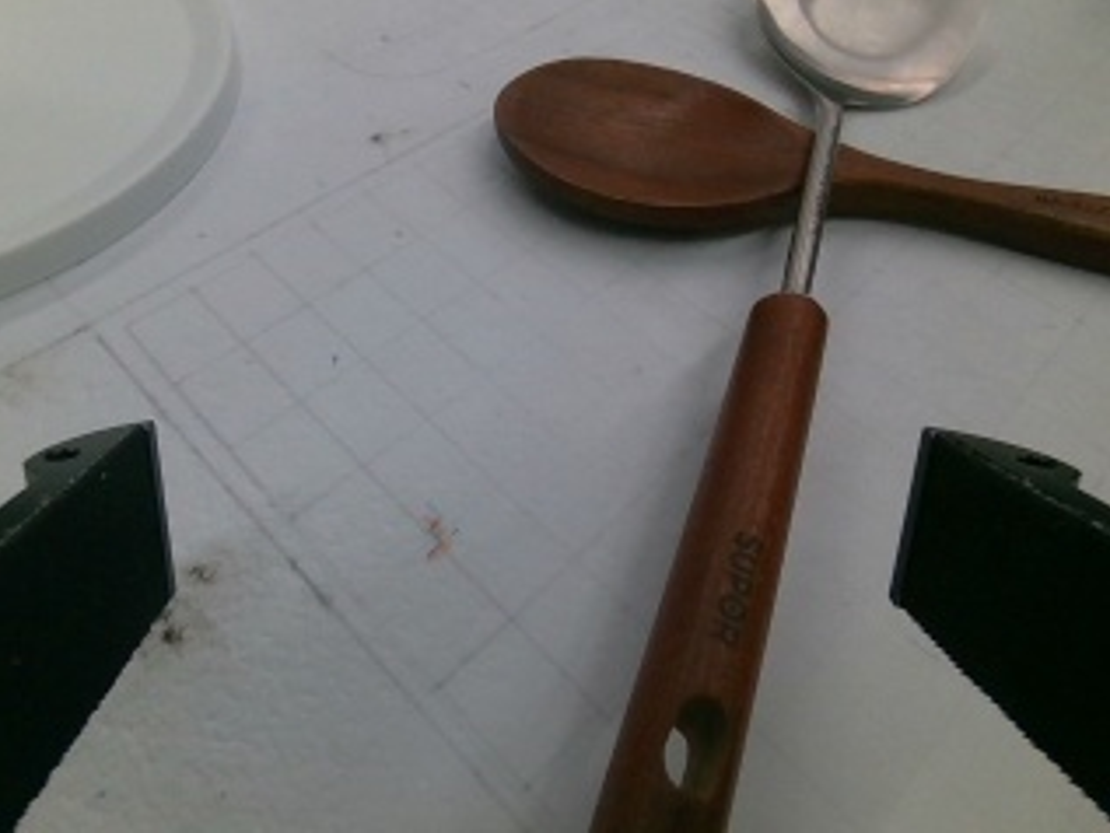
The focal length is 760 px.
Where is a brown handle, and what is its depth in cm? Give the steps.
Pixel: (705, 649)
Edge pixels: (678, 557), (775, 587)
Size in the image = √((775 - 678)² + (587 - 557)²) = 102 px
Physical size ≈ 1.7 cm
Distance from the camera = focal length × physical size / size in the image = 760 × 1.7 / 102 = 12.7 cm
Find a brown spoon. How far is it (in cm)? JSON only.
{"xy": [639, 141], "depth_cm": 23.8}
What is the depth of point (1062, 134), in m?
0.26
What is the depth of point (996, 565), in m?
0.08
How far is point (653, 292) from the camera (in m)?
0.21
